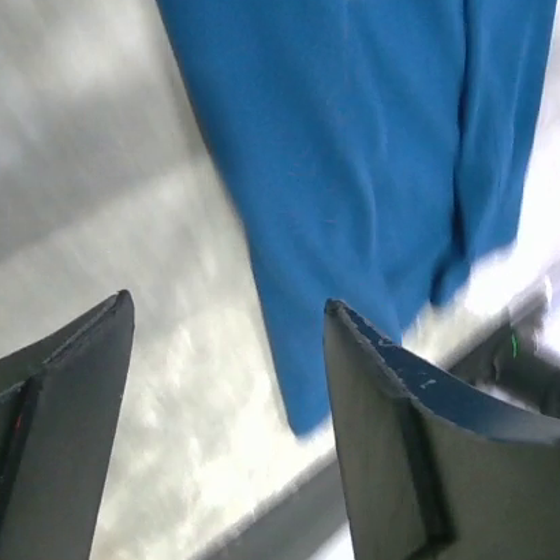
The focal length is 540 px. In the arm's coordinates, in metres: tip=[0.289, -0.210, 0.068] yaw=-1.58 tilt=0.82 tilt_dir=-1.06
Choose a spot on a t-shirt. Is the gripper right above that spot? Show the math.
T-shirt: pixel (361, 53)
Going straight down, the gripper lands at: (115, 232)
Error right in the image ≈ 0.118 m
Error up in the image ≈ 0.048 m
Image right, in the arm's axes = (cos(yaw), sin(yaw)) = (cos(-1.58), sin(-1.58)) = (-0.009, -1.000)
Image up, in the arm's axes = (-sin(yaw), cos(yaw)) = (1.000, -0.009)
Move = error right × image right + error up × image up = 0.118 × (-0.009, -1.000) + 0.048 × (1.000, -0.009) = (0.047, -0.118) m
New position = tip + move = (0.289, -0.210) + (0.047, -0.118) = (0.336, -0.328) m
Distance to move = √(0.047² + (-0.118)²) = 0.127 m
Lined up (within 0.02 m)? 0.127 ≥ 0.02, so no
